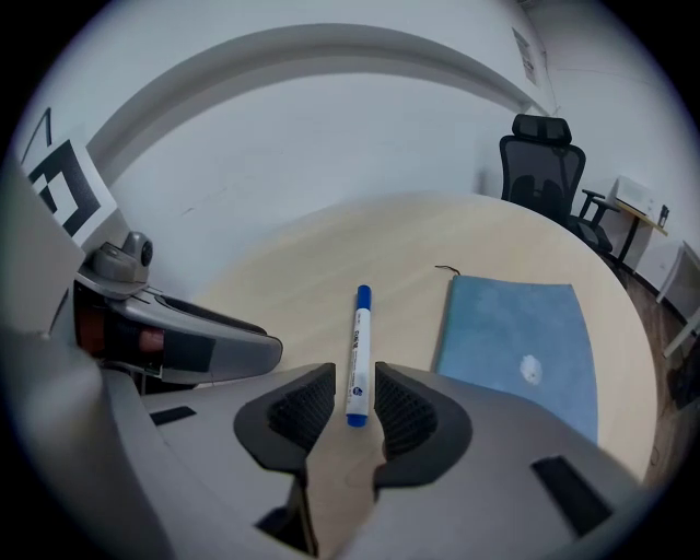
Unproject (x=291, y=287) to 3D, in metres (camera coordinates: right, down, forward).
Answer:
(-0.107, 0.013, 0.274)

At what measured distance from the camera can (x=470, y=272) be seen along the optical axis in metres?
0.200

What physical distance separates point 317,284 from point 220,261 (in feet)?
2.281

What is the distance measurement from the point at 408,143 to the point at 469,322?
927 millimetres

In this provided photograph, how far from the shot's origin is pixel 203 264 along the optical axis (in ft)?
2.043

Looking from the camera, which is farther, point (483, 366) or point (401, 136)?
point (401, 136)

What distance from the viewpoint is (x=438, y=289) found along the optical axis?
194mm

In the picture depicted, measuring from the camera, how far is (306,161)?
1.934 ft

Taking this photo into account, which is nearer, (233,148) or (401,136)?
(233,148)

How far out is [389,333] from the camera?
0.164m

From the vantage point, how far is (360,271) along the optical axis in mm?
261

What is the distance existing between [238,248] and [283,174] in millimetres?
383

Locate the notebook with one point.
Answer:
[521,339]

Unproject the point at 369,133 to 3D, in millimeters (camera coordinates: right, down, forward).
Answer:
(69, -660, 606)

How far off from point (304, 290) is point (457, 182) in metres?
1.193

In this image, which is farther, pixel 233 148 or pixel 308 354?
pixel 233 148

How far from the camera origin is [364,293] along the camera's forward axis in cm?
19.7

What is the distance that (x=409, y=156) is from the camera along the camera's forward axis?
2.363 ft
